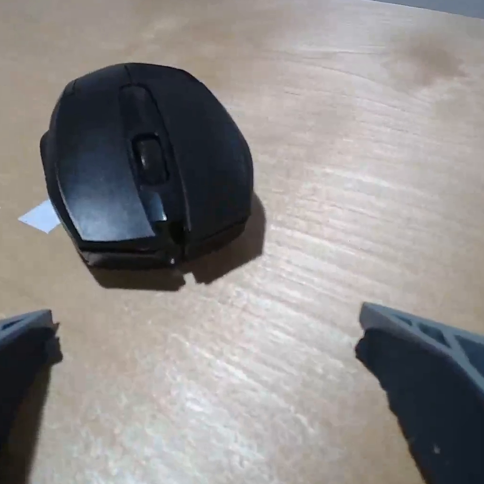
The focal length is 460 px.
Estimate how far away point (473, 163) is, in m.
0.183
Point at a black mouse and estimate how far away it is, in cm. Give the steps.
Location: (144, 156)
Endpoints: (46, 183), (247, 146)
Size in pixels = sqrt((247 - 46)**2 + (183 - 146)**2) = 204 px
Real size ~ 6.2 cm
Depth = focal length * real size / size in pixels = 460 * 6.2 / 204 = 14.0 cm
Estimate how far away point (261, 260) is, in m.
0.140
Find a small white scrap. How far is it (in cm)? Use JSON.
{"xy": [39, 215], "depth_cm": 15.9}
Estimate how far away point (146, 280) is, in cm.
13.4
